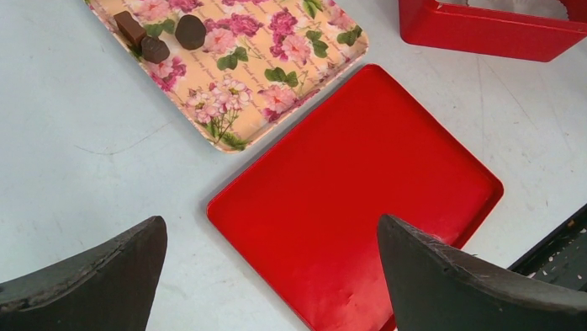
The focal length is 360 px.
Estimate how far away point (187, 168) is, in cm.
35.3
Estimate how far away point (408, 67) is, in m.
0.414
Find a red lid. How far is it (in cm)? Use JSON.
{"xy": [369, 161], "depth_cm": 37.6}
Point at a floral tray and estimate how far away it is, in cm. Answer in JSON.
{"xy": [282, 42], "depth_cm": 39.9}
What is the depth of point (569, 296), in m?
0.069
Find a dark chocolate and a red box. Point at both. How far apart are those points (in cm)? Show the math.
Dark chocolate: at (191, 30), depth ≈ 36.7 cm
Red box: at (461, 28), depth ≈ 38.9 cm
Offset in the image plane ≈ 28.7 cm
Depth offset = 38.9 - 36.7 = 2.2 cm
Total distance = √(offset in the image plane² + depth offset²) = √(28.7² + 2.2²) = 28.8 cm
